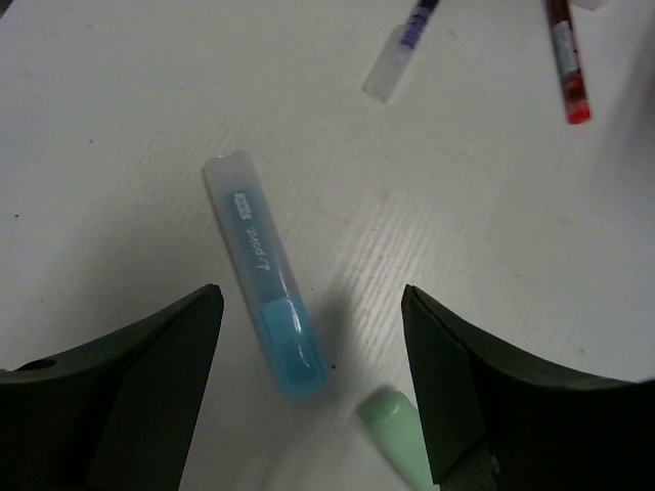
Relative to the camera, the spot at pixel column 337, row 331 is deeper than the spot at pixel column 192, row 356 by 3.1 inches.
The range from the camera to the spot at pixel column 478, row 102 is 8.8 inches.
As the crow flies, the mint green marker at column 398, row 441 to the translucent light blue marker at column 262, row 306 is 3.5 inches.
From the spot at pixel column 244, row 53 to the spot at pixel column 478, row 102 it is 5.1 inches.
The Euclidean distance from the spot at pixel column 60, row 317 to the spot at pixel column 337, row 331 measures 5.1 inches.
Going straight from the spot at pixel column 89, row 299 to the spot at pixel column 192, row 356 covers 3.8 inches.
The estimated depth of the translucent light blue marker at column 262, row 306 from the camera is 7.3 inches.
